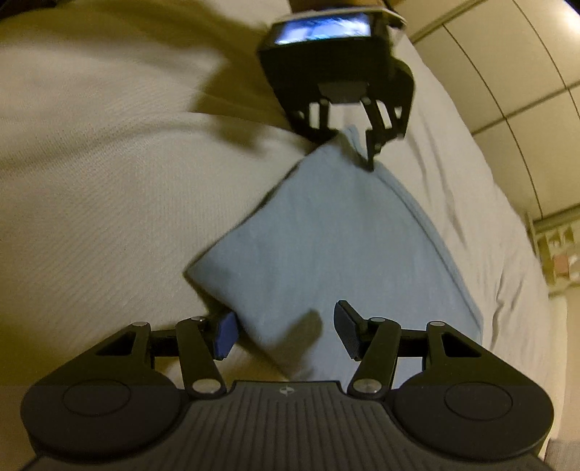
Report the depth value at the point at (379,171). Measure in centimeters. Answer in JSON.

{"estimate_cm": 26.8}

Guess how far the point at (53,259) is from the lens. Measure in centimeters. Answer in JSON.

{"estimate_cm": 8.9}

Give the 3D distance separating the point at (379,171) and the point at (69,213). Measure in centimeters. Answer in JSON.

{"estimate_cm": 27.2}

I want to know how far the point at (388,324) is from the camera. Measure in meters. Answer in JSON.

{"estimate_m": 0.088}

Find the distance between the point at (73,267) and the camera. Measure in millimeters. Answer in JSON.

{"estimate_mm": 94}

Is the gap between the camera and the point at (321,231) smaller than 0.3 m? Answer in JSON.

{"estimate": true}

